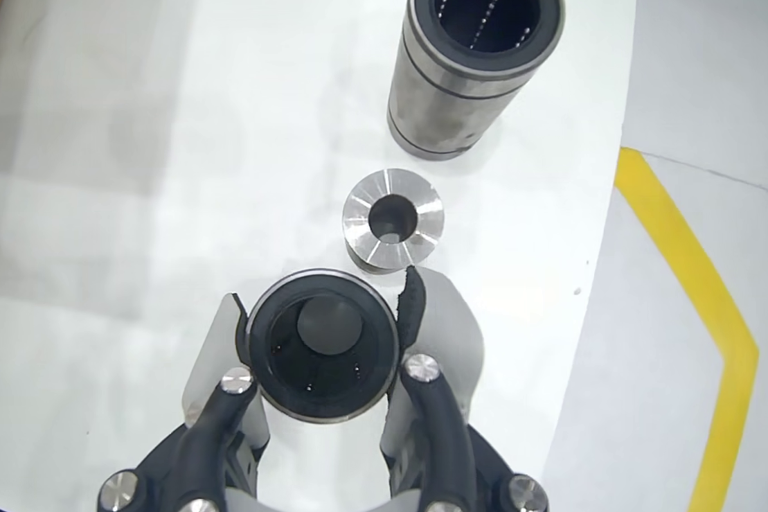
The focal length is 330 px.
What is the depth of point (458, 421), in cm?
7.6
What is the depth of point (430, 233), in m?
0.122
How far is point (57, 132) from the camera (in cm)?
18.3
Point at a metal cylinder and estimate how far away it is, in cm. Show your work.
Location: (485, 10)
Opposite edges: (402, 39), (539, 65)
Span in the image = √((539 − 402)² + (65 − 39)²) = 139 px
Real span ≈ 4.6 cm
Depth = focal length × real span ÷ span in the image = 330 × 4.6 ÷ 139 = 10.9 cm
